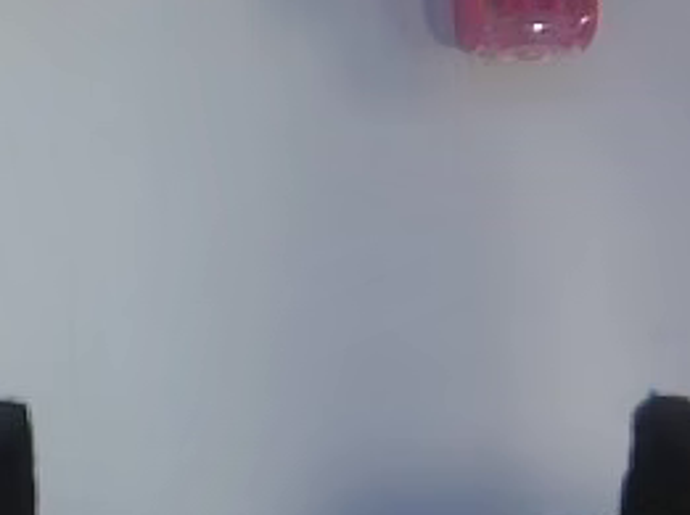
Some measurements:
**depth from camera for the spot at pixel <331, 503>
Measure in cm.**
35.4cm, roughly.

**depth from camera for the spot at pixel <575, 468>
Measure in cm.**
37.0cm.

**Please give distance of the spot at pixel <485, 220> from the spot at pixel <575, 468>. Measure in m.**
~0.074m

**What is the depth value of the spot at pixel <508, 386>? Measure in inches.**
It's 14.3in away.

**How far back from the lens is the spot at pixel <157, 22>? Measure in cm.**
About 33.7cm from the camera.

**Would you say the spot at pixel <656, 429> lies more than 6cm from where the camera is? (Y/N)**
Y

